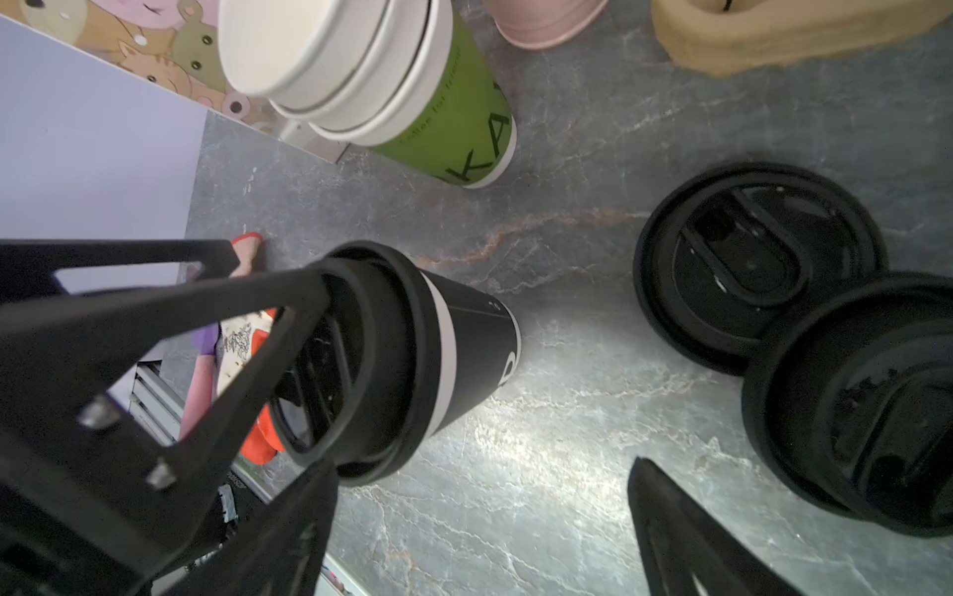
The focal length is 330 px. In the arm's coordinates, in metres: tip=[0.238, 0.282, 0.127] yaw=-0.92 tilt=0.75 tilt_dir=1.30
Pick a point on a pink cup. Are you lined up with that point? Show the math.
Pink cup: at (534, 23)
Going straight down, the gripper lands at: (578, 404)
Gap right in the image ≈ -0.015 m
Gap up in the image ≈ 0.215 m
Image right, in the arm's axes = (cos(yaw), sin(yaw)) = (cos(-0.92), sin(-0.92)) = (0.606, -0.796)
Image up, in the arm's axes = (-sin(yaw), cos(yaw)) = (0.796, 0.606)
Move = gap right × image right + gap up × image up = -0.015 × (0.606, -0.796) + 0.215 × (0.796, 0.606) = (0.162, 0.142) m
New position = tip + move = (0.238, 0.282) + (0.162, 0.142) = (0.400, 0.424) m
Length of the move = √(0.162² + 0.142²) = 0.215 m
Lined up (within 0.02 m)? 0.215 ≥ 0.02, so no
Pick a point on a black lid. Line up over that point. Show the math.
Black lid: at (849, 377)
Going straight down, the gripper lands at: (578, 404)
Gap right in the image ≈ 0.099 m
Gap up in the image ≈ 0.026 m
Image right, in the arm's axes = (cos(yaw), sin(yaw)) = (cos(-0.92), sin(-0.92)) = (0.606, -0.796)
Image up, in the arm's axes = (-sin(yaw), cos(yaw)) = (0.796, 0.606)
Move = gap right × image right + gap up × image up = 0.099 × (0.606, -0.796) + 0.026 × (0.796, 0.606) = (0.081, -0.063) m
New position = tip + move = (0.238, 0.282) + (0.081, -0.063) = (0.319, 0.219) m
Length of the move = √(0.081² + (-0.063)²) = 0.103 m
Lined up already (within 0.02 m)? 0.103 ≥ 0.02, so no
